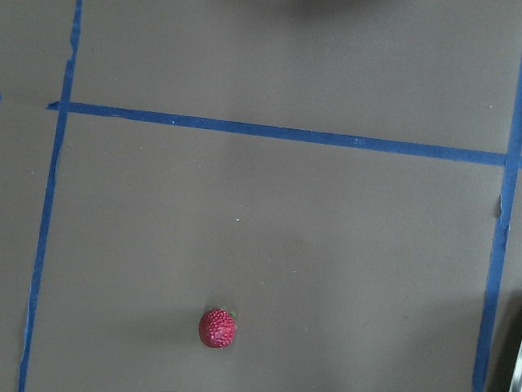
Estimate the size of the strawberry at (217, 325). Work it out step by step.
Actual size ≈ 3.0 cm
Edges: (217, 309), (217, 347)
Size in the image = 347 − 309 = 38 px
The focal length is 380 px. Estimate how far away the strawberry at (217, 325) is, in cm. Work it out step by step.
Depth = focal length × actual size / size in the image = 380 × 3.0 / 38 = 30.0 cm
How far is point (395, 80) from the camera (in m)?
0.316
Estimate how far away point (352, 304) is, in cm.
31.7
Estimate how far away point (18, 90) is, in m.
0.373
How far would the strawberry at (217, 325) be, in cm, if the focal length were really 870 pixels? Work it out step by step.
Depth = focal length × actual size / size in the image = 870 × 3.0 / 38 = 68.7 cm
